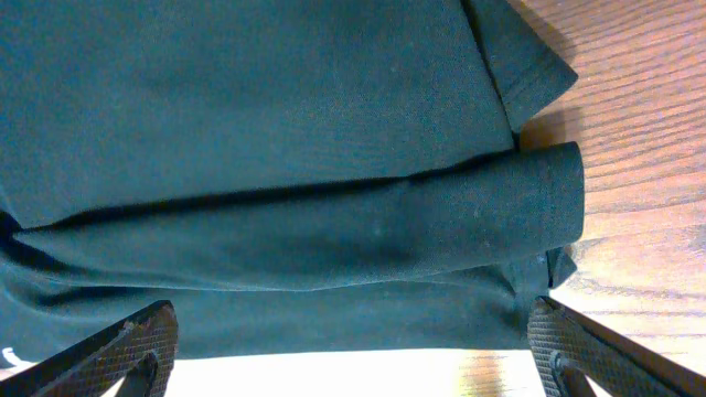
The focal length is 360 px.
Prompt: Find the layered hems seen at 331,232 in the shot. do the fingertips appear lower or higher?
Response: Lower

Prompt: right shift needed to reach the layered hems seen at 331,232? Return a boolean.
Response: False

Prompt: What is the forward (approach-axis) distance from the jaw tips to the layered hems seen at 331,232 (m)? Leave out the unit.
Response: 0.109

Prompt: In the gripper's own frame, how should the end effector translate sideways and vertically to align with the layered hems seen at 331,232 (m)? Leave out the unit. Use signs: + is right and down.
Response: (-0.011, 0.034)

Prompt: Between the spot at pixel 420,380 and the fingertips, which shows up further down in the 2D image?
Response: The spot at pixel 420,380

